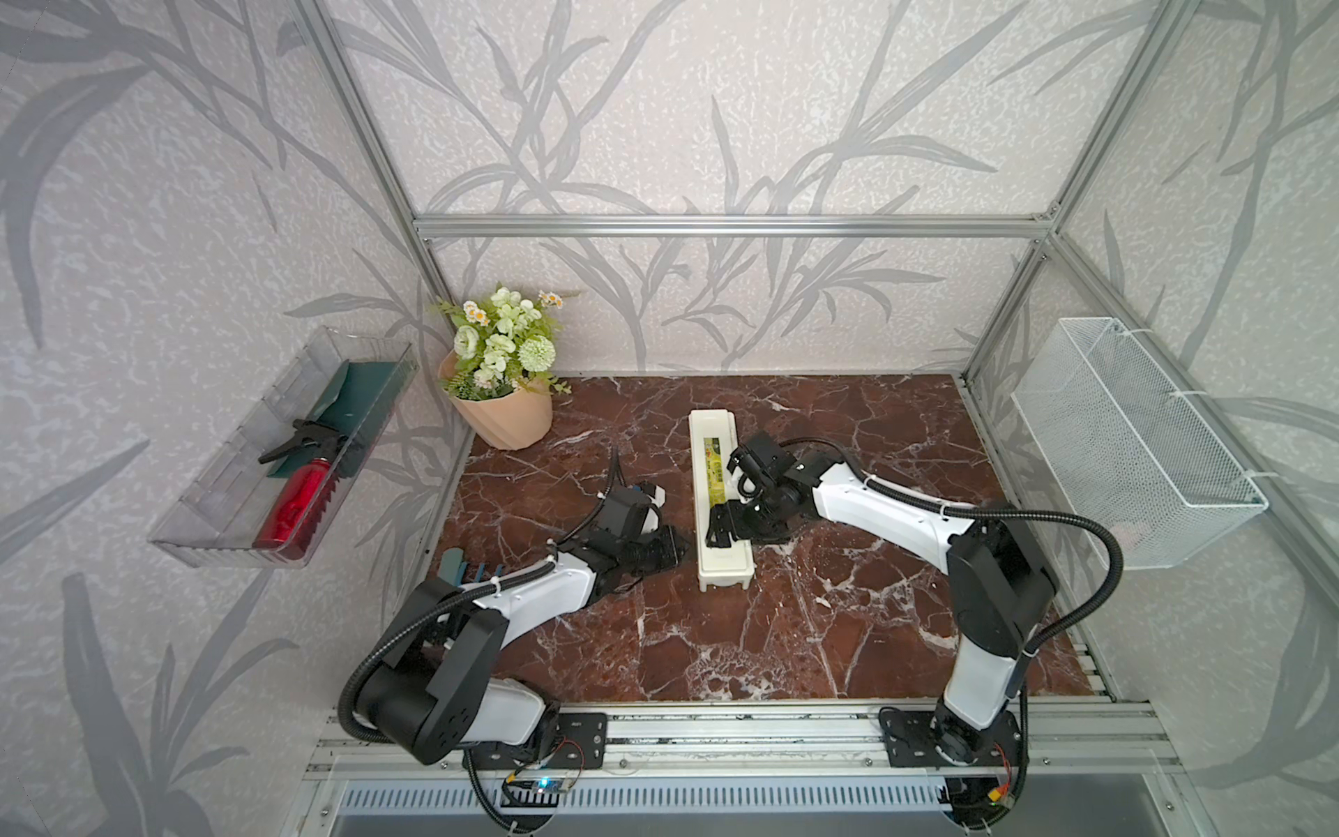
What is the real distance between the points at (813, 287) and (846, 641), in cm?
69.7
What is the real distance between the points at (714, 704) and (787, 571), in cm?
24.7
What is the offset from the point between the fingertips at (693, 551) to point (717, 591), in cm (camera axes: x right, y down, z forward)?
4.1, 7.4, 1.6
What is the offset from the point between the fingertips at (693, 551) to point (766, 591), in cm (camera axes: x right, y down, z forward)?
12.7, 7.3, 1.3
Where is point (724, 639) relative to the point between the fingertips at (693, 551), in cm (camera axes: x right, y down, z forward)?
5.2, 13.6, -4.0
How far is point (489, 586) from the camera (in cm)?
49.7
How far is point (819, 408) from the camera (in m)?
1.17
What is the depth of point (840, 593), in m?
0.89
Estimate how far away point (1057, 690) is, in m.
0.80
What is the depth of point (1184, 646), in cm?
73.0
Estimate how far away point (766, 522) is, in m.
0.75
